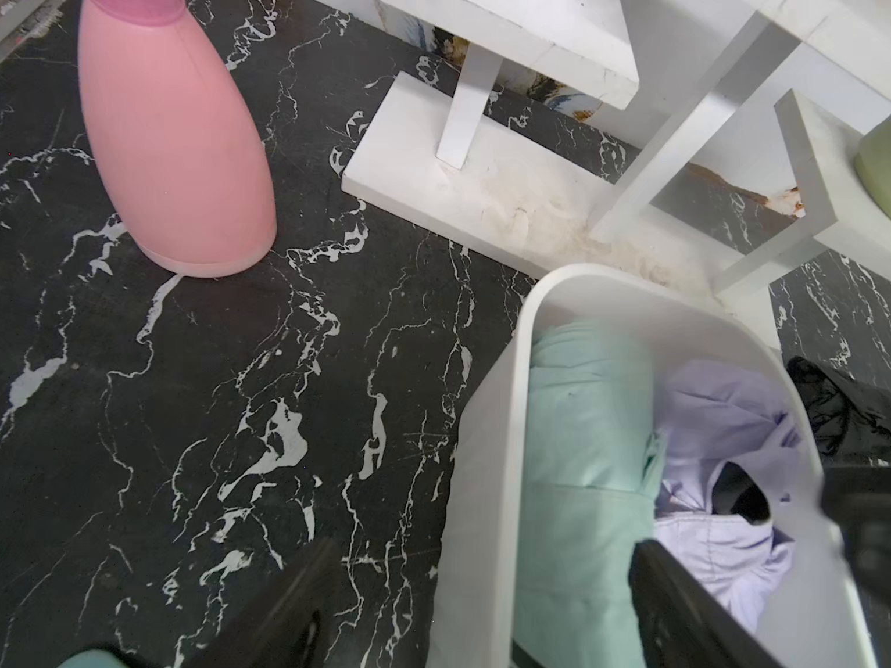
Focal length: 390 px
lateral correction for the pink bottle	142 mm to the left.
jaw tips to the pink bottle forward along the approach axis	134 mm.
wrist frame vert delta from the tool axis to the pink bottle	78 mm up.
